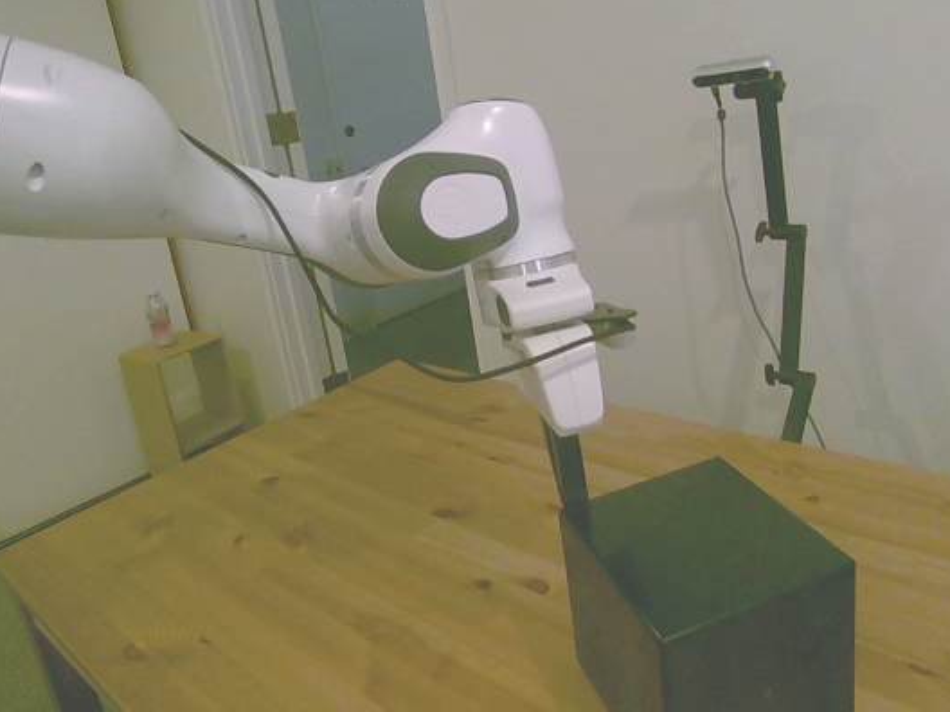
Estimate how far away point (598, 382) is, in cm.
49.9
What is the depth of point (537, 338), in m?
0.51
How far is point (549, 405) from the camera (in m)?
0.50
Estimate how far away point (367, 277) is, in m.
0.56
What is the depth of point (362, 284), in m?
0.60
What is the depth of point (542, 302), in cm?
50.5
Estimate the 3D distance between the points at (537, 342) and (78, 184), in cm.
29.5
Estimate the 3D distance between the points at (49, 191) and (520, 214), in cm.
30.2
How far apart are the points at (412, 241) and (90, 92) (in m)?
0.20
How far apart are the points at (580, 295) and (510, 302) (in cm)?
5.2
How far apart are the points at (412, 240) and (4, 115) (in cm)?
23.3
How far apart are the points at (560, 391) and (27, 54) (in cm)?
37.0
